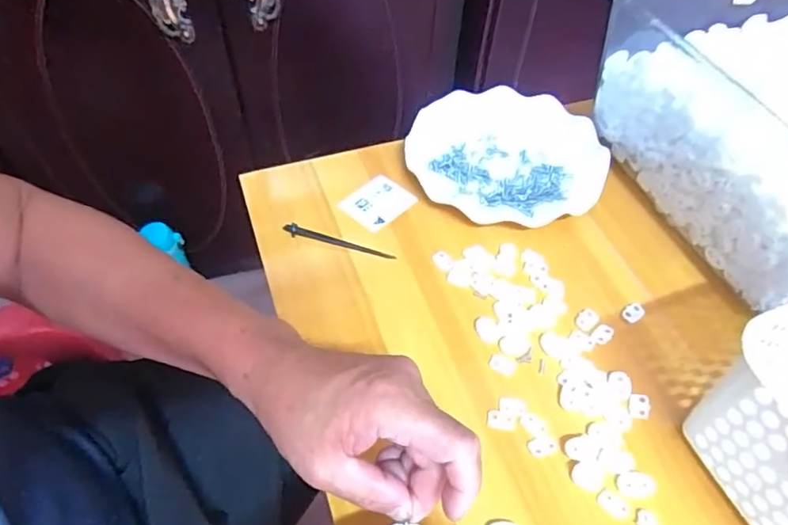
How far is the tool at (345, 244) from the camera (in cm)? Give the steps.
Edges: (284, 225), (394, 260)
Real size across the view ≈ 10.3 cm
Size in the image = √((394 − 284)² + (260 − 225)²) = 115 px
Focal length ≈ 530 px
Depth = focal length × real size / size in the image = 530 × 10.3 / 115 = 47.5 cm
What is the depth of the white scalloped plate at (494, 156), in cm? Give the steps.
Edges: (404, 156), (610, 156)
Real size across the view ≈ 20.2 cm
Size in the image = 610 − 404 = 206 px
Depth = focal length × real size / size in the image = 530 × 20.2 / 206 = 52.0 cm
